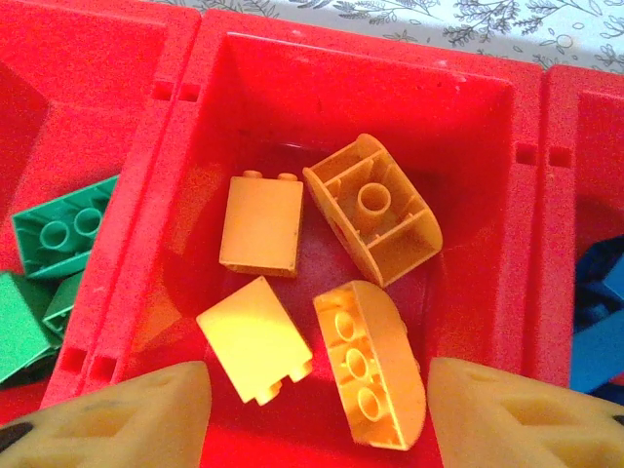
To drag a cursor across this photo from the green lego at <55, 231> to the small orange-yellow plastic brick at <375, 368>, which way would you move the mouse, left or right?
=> right
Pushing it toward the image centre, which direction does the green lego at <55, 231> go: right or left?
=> right
